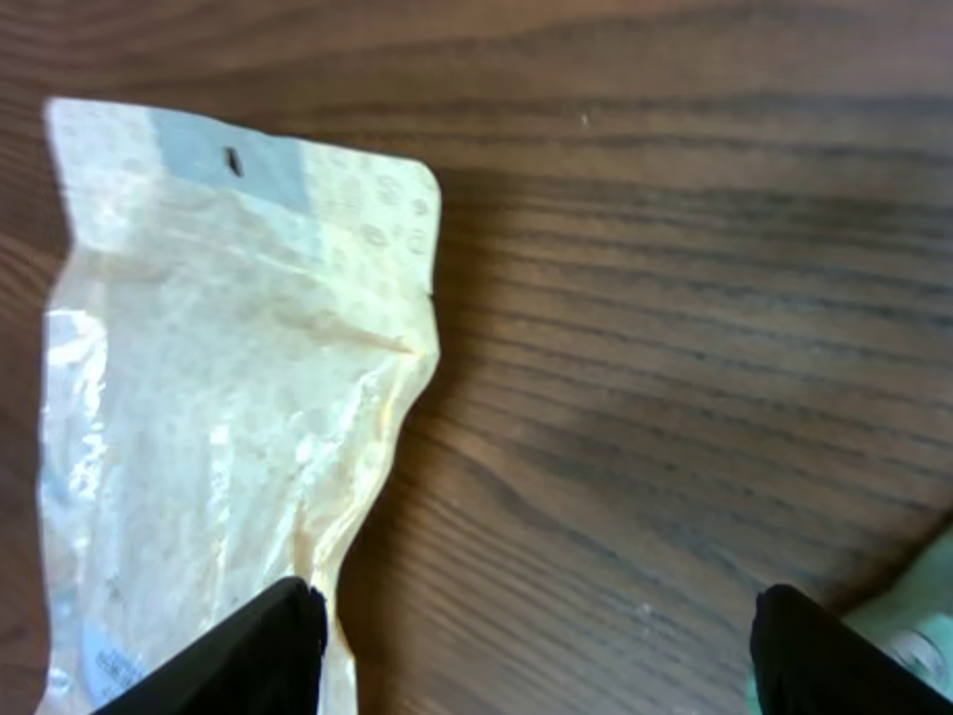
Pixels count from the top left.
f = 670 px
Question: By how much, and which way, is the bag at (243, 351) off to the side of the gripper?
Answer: 8.2 centimeters left.

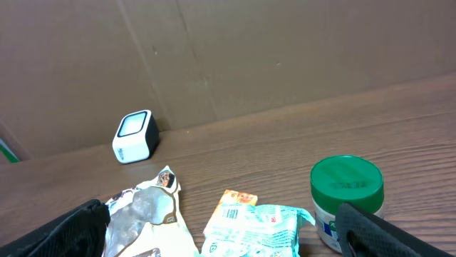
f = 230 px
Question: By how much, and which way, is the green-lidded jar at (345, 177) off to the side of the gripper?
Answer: 11.9 centimeters right.

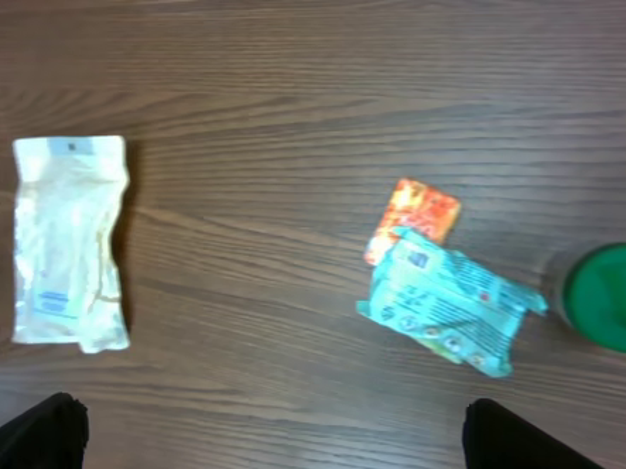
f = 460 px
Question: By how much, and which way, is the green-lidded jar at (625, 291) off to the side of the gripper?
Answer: 20.3 centimeters right.

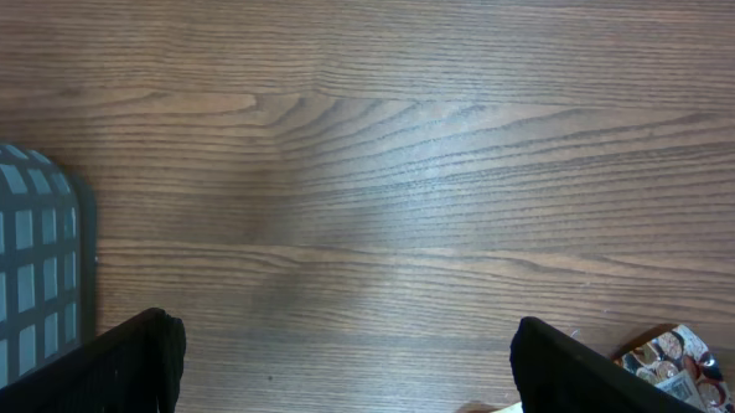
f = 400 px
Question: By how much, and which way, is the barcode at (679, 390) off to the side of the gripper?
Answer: 27.5 centimeters right.

